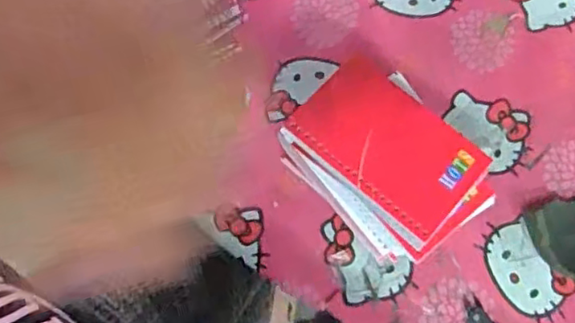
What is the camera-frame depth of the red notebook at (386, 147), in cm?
44.9
